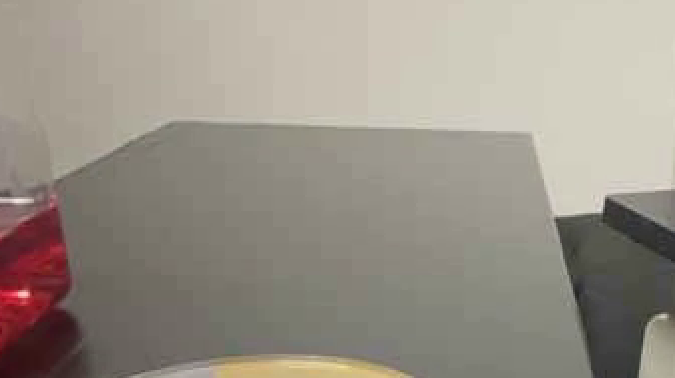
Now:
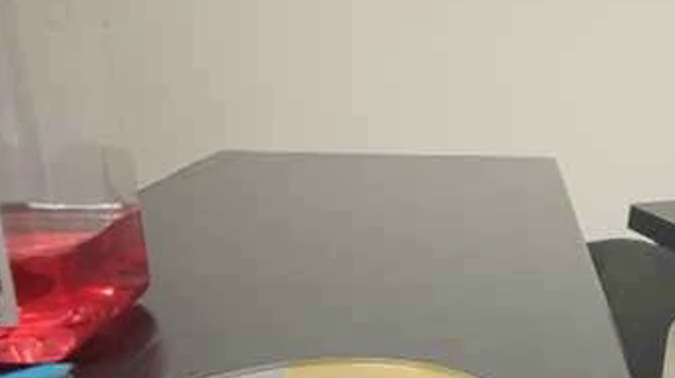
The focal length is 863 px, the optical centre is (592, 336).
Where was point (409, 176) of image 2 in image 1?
[373, 154]
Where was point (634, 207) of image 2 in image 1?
[609, 200]
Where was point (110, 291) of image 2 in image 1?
[24, 295]
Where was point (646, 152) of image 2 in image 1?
[627, 126]
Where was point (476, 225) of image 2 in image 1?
[442, 213]
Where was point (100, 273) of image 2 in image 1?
[12, 275]
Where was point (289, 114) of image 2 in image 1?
[254, 80]
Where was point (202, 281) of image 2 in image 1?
[134, 278]
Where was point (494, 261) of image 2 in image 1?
[459, 256]
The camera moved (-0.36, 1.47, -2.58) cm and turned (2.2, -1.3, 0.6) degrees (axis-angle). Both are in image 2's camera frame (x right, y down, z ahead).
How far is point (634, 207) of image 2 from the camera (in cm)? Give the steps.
Match in image 1: (609, 200)
Lens distortion: small
Corrected for the turn = (609, 200) rotated by (-2.2, 1.3, -0.6) degrees = (627, 233)
Shift in y = 233 - 207 = 26 px
Pixels from centre = 233 - 336 = -103 px
Depth = (focal length × move down - pixels from centre × move ahead) / shift = (863 × 1.47 - (-103) × (-2.58)) / 26 = (1268.61 - 265.74) / 26 = 1002.87 / 26 = 38.6 cm
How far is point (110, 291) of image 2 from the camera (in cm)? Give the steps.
Match in image 1: (24, 295)
Lens distortion: too large to triangulate
Depth ≈ 29.4 cm
